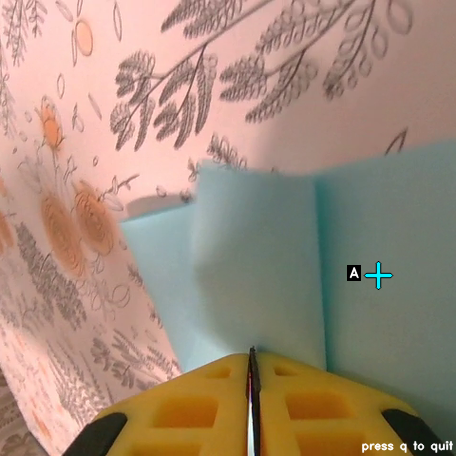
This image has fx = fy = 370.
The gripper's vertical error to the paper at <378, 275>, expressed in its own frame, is 36 millimetres up.
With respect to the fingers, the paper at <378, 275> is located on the right.
